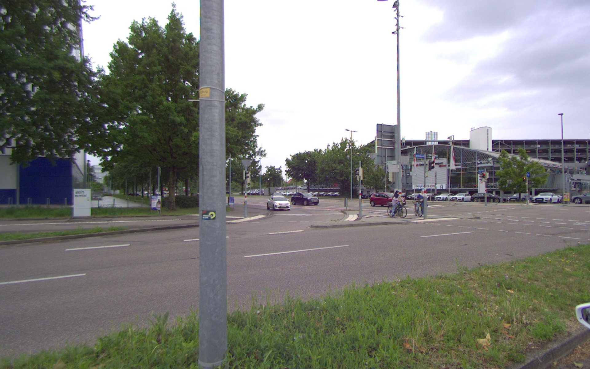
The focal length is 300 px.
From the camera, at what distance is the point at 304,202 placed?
38683 millimetres

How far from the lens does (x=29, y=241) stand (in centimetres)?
928

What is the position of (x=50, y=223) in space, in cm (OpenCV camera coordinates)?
(-1034, 148, 1266)

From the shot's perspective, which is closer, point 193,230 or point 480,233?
point 480,233

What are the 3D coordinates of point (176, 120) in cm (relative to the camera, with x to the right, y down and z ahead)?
(-845, -444, 2118)

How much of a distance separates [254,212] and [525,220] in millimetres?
16502

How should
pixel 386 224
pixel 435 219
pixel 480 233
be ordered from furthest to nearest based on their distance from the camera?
1. pixel 435 219
2. pixel 386 224
3. pixel 480 233

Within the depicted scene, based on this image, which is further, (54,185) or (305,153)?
(305,153)

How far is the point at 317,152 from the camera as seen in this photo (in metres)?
72.1

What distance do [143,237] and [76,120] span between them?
19990mm

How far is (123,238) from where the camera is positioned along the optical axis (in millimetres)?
9513

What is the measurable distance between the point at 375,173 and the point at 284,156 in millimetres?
24634

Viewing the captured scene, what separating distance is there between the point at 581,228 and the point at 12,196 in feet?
139

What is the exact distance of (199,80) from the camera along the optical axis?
2036mm

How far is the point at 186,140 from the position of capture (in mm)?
24413

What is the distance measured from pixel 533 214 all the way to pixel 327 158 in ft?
154

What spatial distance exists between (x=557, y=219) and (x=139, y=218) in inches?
857

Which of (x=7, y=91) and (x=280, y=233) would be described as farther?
(x=7, y=91)

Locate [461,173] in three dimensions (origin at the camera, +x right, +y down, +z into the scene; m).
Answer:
(35.66, -2.83, 65.89)

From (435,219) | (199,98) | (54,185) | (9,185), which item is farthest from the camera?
(54,185)

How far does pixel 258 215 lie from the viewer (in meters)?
20.8

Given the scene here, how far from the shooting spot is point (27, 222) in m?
12.9

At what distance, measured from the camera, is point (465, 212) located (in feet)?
66.6
